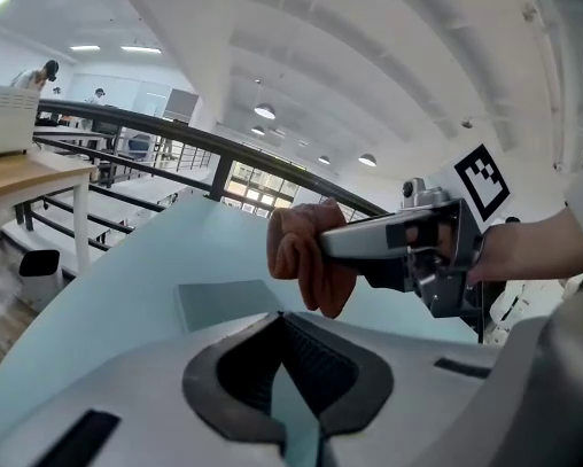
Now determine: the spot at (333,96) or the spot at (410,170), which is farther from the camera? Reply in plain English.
The spot at (410,170) sits farther back.
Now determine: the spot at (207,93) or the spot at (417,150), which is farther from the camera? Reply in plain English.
The spot at (417,150) sits farther back.
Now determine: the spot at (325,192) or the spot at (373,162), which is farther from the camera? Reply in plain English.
The spot at (373,162) sits farther back.
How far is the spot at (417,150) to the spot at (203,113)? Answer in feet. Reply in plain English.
That's roughly 21.4 ft.
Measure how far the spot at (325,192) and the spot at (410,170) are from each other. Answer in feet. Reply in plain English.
I'd say 17.5 ft.
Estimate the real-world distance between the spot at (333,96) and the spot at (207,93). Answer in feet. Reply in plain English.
Looks like 10.9 ft.
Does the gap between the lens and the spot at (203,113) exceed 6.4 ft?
Yes
